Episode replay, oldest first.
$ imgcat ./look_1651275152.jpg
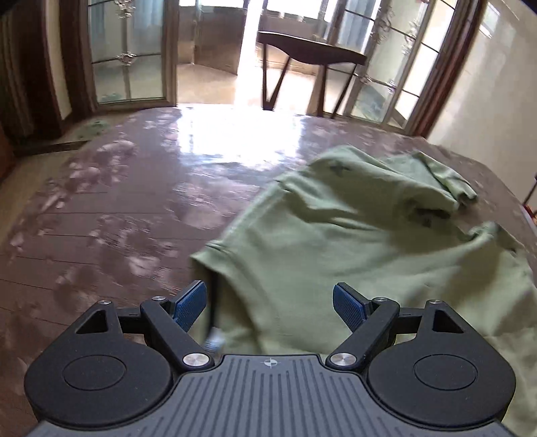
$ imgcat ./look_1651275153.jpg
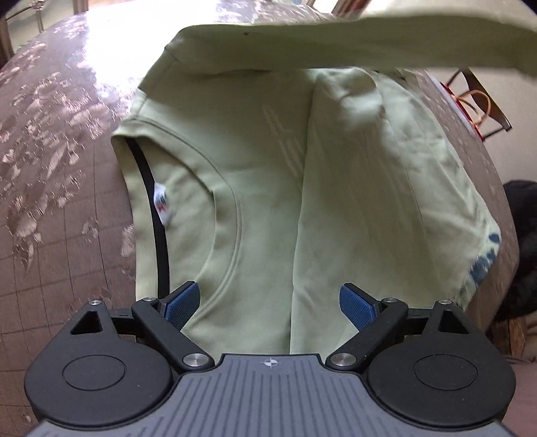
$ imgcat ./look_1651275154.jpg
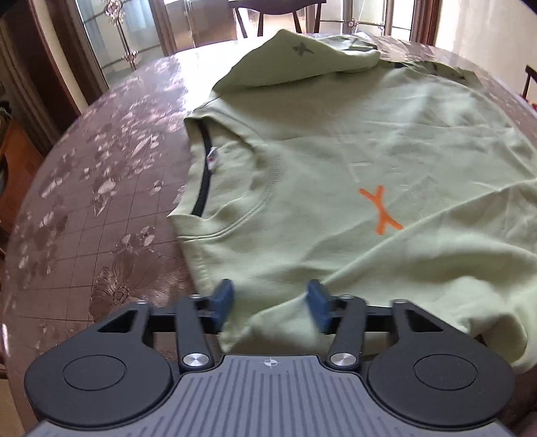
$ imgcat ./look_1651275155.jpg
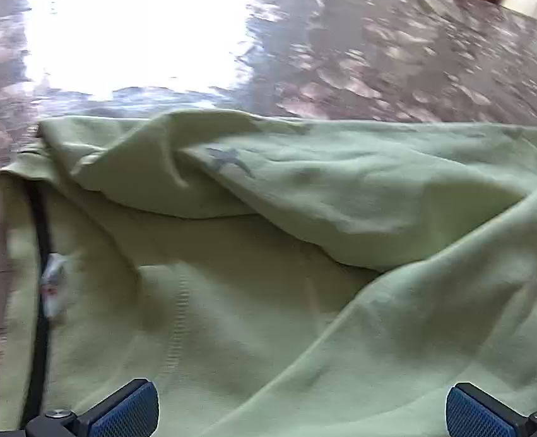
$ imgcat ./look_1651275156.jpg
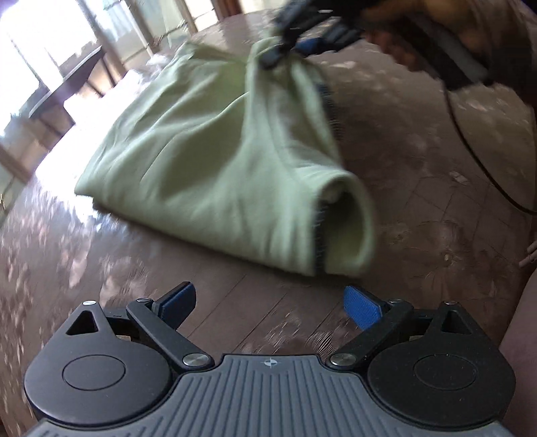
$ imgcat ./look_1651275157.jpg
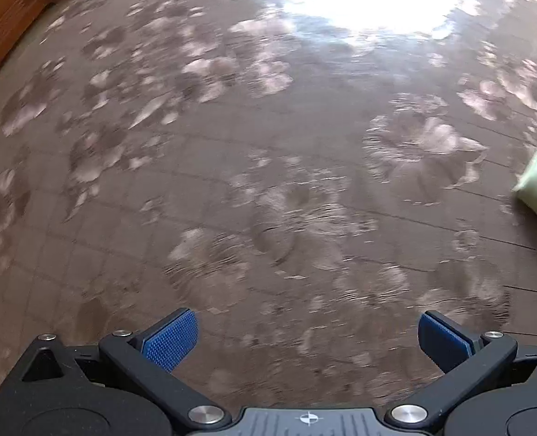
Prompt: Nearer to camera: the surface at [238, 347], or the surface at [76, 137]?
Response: The surface at [238, 347].

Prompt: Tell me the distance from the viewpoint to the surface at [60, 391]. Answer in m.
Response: Estimated at 0.058 meters.

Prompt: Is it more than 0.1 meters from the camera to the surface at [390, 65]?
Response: yes

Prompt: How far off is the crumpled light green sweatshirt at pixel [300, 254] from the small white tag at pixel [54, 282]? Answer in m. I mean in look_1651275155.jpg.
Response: I'd say 0.129 meters.

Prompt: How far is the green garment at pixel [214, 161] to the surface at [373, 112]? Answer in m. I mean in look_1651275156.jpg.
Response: Straight line: 0.181 meters.

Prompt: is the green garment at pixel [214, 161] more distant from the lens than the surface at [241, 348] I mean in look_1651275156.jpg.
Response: yes

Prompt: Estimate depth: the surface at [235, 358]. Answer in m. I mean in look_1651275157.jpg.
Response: Maybe 0.199 meters.

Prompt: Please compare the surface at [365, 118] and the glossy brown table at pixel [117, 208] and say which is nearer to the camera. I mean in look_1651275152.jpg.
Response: Pretty sure it's the glossy brown table at pixel [117, 208].

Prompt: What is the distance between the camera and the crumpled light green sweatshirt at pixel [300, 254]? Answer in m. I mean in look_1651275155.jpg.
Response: About 0.254 meters from the camera.

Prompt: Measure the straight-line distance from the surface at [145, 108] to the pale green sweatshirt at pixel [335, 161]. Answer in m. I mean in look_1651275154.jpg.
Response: Straight line: 0.346 meters.

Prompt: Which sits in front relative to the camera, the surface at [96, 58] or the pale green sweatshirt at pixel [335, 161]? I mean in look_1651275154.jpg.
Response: The nearer one is the pale green sweatshirt at pixel [335, 161].

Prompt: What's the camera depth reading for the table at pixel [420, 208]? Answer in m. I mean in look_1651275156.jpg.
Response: 0.184 meters.

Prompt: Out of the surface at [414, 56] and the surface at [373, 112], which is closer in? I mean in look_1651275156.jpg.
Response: The surface at [414, 56] is closer to the camera.

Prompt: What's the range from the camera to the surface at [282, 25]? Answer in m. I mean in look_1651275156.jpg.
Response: 0.174 meters or so.

